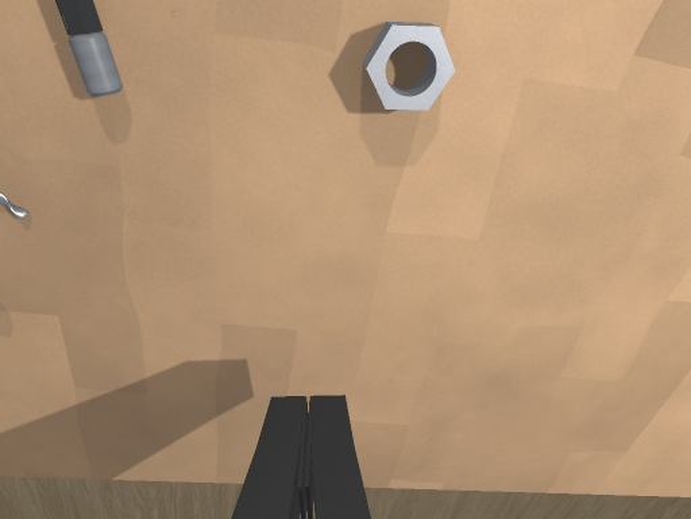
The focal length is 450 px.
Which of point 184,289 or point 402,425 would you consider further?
point 402,425

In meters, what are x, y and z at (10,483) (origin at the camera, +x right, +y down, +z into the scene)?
(-1.031, 0.687, 1.391)

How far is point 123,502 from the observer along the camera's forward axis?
1478 millimetres

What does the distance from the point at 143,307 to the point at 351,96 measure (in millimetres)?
100

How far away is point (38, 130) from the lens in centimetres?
12.4

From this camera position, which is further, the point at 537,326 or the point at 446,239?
the point at 537,326

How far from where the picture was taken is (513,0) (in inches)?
4.48

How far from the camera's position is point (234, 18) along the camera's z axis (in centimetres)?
11.2

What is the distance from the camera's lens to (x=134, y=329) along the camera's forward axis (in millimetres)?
162

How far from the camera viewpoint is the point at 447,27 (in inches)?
4.57

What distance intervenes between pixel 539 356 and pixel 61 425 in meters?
0.197

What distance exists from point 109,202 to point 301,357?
0.086m

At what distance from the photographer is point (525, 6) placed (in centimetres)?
11.4

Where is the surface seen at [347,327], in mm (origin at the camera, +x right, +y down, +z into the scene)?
(1, 25, 168)

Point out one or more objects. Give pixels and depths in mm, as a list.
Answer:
- nut (432, 75): 115 mm

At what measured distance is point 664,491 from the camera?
9.52 inches

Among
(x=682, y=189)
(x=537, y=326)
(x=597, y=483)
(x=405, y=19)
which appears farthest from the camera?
(x=597, y=483)
